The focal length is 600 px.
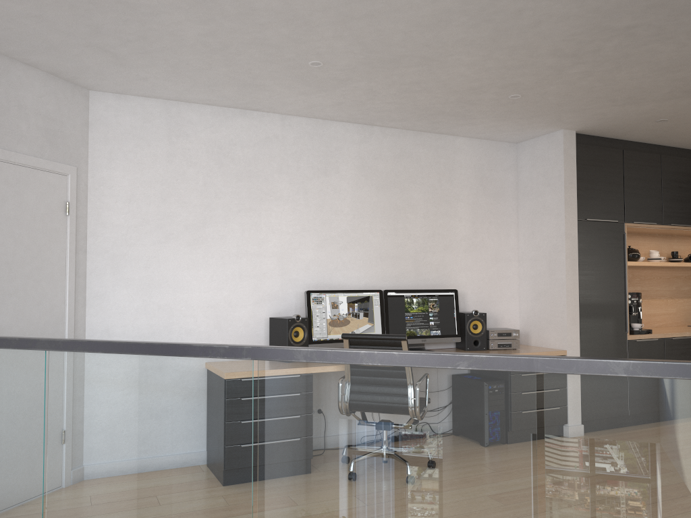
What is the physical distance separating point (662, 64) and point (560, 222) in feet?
5.93

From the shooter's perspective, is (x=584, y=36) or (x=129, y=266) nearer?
(x=584, y=36)

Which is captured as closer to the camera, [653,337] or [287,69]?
[287,69]

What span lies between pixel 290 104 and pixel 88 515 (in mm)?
3128

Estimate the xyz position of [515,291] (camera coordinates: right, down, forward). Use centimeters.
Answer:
(164, 32, 577)

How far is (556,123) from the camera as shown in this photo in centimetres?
512

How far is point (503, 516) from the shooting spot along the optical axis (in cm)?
191

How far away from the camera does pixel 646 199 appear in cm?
573

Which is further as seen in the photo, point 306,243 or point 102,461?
point 306,243

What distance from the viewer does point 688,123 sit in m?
5.11

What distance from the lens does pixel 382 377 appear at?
2069 millimetres

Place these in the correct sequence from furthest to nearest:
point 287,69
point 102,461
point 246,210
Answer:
point 246,210 → point 287,69 → point 102,461

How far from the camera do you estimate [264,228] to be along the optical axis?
472 centimetres

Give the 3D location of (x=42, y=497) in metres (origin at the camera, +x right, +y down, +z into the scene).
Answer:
(-1.30, 1.02, 2.56)

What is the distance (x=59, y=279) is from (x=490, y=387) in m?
3.08

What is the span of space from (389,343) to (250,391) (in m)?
1.93

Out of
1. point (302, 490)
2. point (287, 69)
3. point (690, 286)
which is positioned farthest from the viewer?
point (690, 286)

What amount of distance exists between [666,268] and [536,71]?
390 cm

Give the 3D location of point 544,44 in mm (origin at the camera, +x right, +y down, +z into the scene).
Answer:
(1140, -1229, 3422)

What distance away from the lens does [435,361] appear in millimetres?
1988

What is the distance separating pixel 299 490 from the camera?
216cm

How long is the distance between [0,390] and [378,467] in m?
1.76

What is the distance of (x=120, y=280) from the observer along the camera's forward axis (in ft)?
13.9
